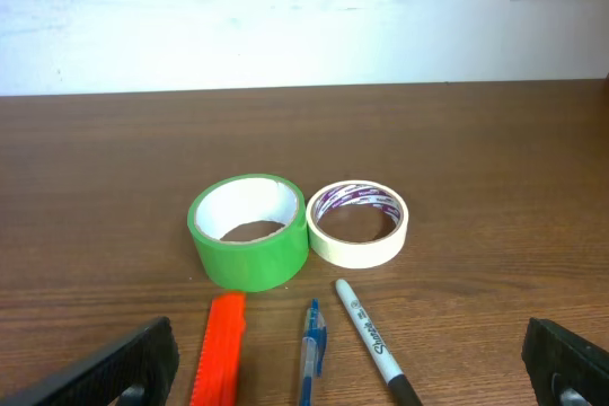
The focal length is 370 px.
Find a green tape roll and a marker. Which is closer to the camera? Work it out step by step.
Green tape roll: at (252, 265), depth ~ 26.3 cm
Marker: at (395, 378), depth ~ 22.5 cm
Compare the depths: 22.5 < 26.3
Answer: marker
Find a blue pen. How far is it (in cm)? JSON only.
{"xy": [315, 326], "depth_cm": 25.4}
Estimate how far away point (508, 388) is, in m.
0.23
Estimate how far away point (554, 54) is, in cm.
61.5
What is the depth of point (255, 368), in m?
0.24
